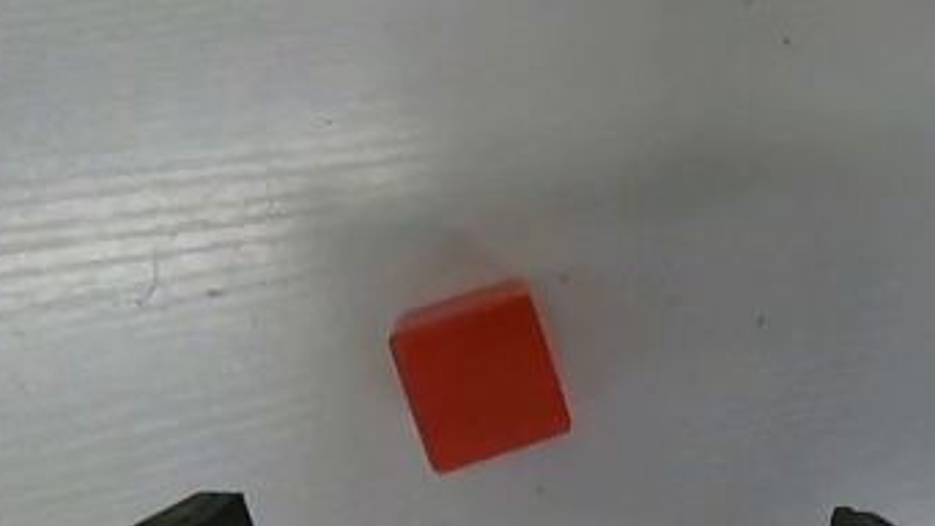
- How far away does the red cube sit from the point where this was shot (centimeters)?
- Roughly 21.4 cm
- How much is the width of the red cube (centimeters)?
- Roughly 3.0 cm
